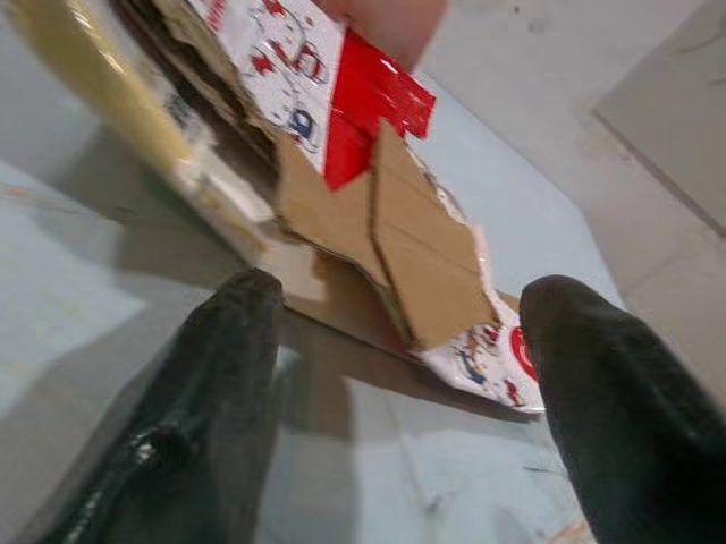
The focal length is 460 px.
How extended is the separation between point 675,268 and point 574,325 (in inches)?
33.94

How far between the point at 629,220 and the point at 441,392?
76.4 cm

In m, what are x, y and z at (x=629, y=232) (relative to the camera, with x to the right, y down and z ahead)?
(0.456, -0.059, 0.776)

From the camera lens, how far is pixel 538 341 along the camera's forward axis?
9.4 cm

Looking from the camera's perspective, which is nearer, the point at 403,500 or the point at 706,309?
the point at 403,500

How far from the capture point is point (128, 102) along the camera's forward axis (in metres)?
0.095

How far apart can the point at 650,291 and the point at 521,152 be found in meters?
0.342

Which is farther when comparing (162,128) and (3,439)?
(162,128)

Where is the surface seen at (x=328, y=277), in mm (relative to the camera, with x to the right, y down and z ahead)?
(-10, 3, 134)

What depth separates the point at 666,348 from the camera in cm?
6.6

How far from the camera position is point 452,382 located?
139 millimetres

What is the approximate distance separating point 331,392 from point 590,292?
6.4 centimetres

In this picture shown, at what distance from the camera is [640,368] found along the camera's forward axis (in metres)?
0.063

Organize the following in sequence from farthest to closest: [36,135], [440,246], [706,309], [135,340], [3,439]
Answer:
1. [706,309]
2. [440,246]
3. [36,135]
4. [135,340]
5. [3,439]

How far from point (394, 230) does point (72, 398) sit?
0.339 ft

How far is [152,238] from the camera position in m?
0.109

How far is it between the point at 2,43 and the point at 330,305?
4.46 inches

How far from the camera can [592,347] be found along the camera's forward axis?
0.237ft

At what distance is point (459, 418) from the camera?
0.461 feet

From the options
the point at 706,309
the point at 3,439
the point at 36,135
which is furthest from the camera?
the point at 706,309

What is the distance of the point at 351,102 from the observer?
7.06 inches

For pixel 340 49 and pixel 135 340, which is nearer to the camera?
pixel 135 340

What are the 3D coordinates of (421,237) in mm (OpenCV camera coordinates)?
(21, -11, 162)
